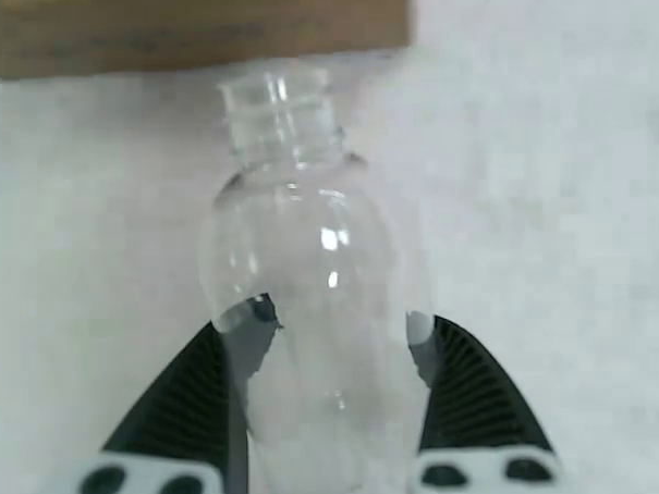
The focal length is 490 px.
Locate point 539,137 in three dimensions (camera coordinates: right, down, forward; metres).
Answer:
(0.063, -0.033, 0.146)

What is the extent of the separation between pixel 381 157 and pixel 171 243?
79mm

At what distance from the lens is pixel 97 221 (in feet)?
0.59

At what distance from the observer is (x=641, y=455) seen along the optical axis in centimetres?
14.5

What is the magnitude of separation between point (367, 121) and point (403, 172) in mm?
20

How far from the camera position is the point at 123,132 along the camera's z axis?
177 millimetres

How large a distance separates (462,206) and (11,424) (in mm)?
186

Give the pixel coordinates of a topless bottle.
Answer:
(313, 238)

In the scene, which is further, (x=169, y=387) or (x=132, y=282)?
(x=132, y=282)

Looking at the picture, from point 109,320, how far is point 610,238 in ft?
0.56

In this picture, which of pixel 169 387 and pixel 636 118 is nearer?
pixel 169 387

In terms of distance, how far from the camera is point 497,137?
0.487 feet

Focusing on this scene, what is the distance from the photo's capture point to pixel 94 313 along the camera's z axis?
182mm

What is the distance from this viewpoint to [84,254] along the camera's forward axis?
18.2 cm

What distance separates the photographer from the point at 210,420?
0.311ft

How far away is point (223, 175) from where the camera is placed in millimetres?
169

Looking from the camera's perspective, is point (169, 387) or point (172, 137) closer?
point (169, 387)

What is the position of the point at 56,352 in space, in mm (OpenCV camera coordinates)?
(-101, 39, 185)
